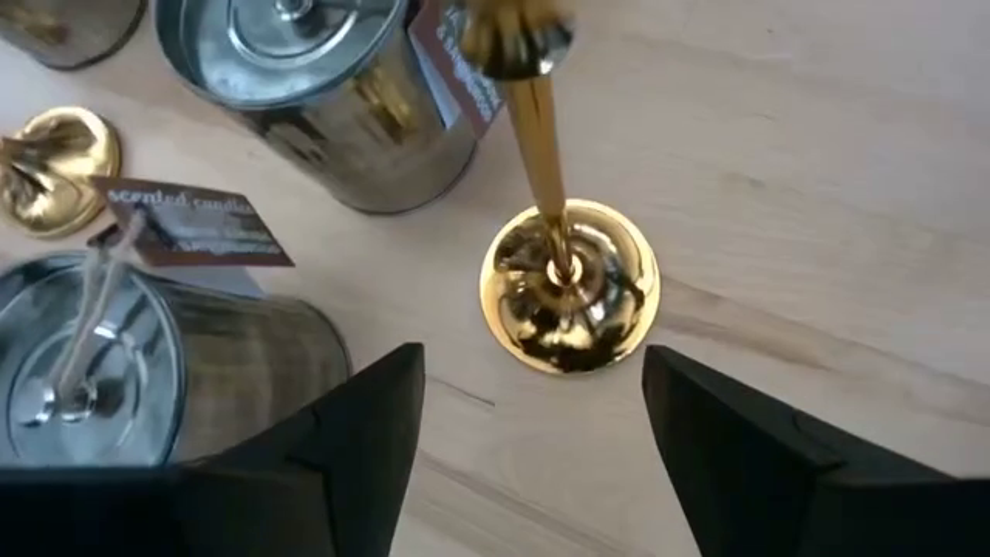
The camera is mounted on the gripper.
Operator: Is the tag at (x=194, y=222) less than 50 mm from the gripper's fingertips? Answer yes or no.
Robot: No
